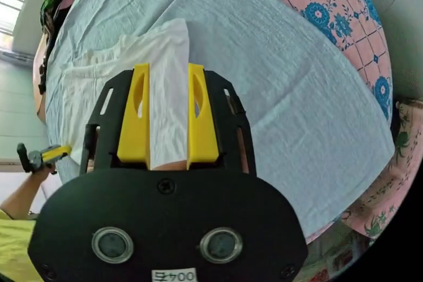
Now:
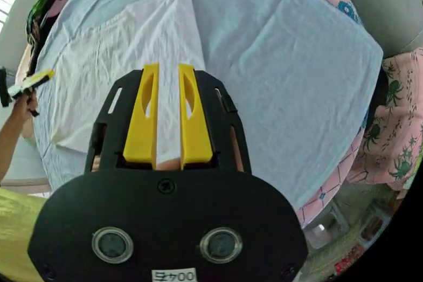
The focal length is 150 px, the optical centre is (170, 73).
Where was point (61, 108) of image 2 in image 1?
[67, 125]
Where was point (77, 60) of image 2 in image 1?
[78, 81]
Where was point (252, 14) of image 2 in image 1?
[262, 89]
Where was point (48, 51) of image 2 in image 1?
[56, 57]
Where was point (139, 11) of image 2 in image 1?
[133, 48]
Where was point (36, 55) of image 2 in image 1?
[51, 46]
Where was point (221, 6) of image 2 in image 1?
[225, 67]
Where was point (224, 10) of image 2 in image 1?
[228, 74]
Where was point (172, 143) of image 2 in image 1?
hidden
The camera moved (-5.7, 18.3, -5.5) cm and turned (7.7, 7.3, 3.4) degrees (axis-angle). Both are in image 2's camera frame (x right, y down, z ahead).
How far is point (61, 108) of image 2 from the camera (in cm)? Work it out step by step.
Same point in image 1: (67, 125)
Lens distortion: too large to triangulate
Depth: about 49.7 cm
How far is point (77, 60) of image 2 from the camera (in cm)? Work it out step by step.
Same point in image 1: (78, 81)
Lens distortion: too large to triangulate
Depth: about 52.4 cm
